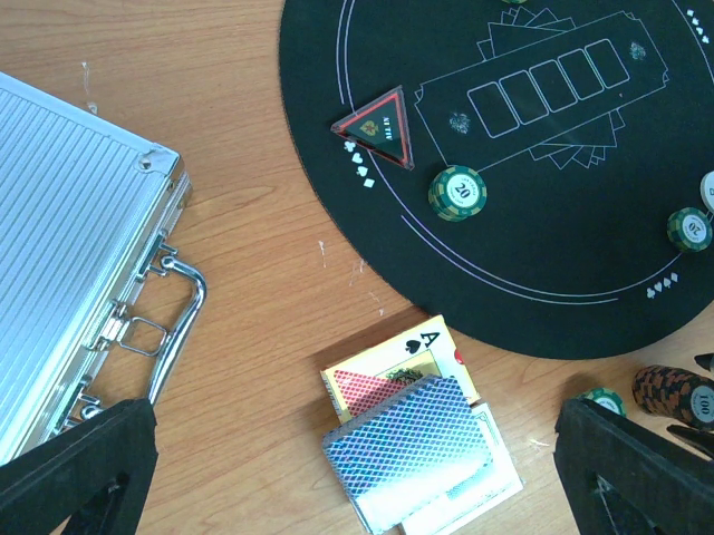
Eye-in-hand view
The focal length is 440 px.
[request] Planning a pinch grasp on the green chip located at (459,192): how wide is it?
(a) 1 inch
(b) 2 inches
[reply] (b) 2 inches
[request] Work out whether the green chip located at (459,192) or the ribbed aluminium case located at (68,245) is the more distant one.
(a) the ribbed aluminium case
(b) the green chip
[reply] (b) the green chip
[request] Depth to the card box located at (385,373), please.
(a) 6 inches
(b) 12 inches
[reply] (b) 12 inches
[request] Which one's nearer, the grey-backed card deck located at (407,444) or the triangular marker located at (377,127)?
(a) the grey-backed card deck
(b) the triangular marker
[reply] (a) the grey-backed card deck
